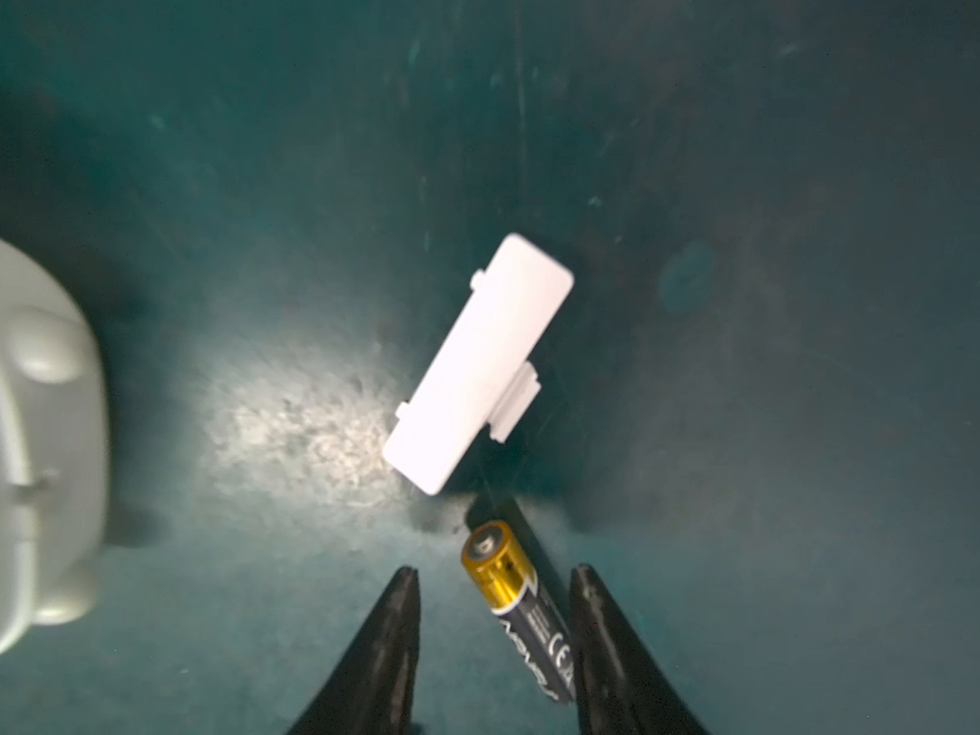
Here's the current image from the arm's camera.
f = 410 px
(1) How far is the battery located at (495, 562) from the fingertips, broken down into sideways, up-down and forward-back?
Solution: 3 millimeters to the right, then 4 millimeters up, then 5 millimeters forward
